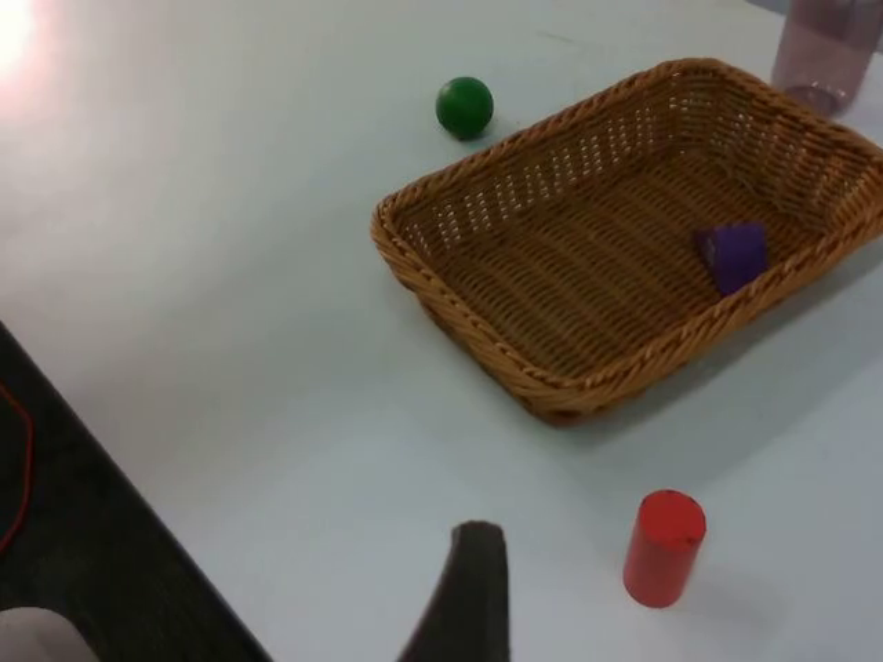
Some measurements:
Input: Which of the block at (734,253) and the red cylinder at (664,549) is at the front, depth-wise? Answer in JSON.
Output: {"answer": "red cylinder"}
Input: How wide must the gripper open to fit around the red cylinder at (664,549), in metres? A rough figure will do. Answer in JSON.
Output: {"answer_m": 0.03}
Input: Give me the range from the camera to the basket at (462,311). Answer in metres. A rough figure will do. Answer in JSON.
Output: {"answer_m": 0.45}
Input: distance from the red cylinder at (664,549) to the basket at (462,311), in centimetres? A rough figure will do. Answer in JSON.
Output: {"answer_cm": 16}
